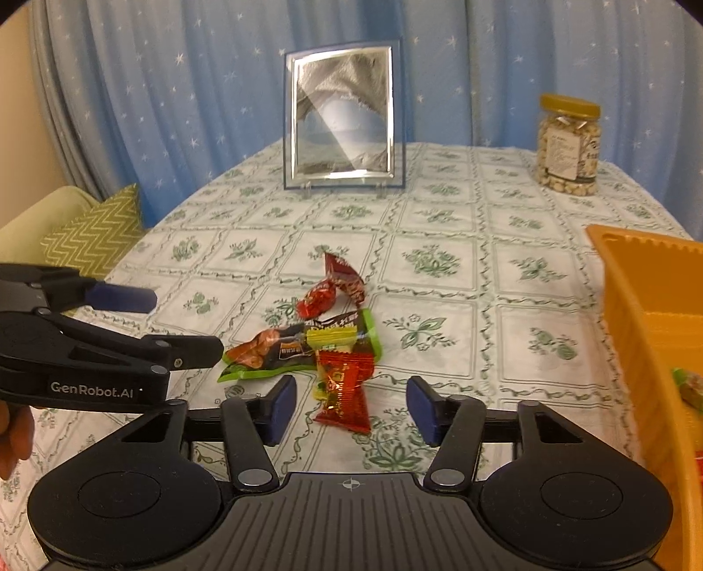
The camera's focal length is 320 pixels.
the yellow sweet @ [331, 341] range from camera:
199 millimeters
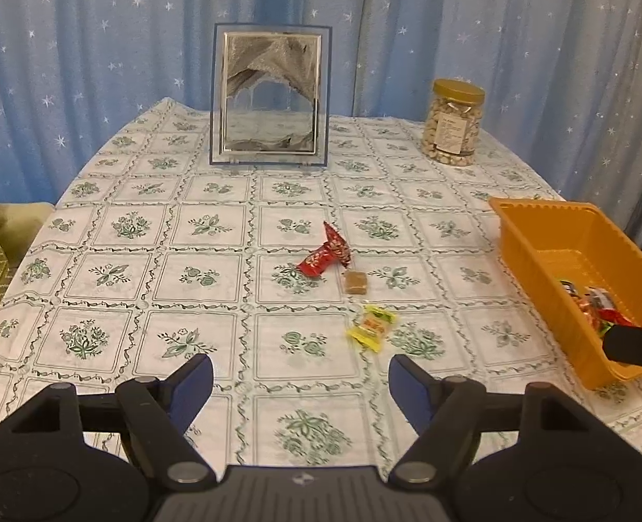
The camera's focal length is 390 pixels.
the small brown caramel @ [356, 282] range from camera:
378 millimeters
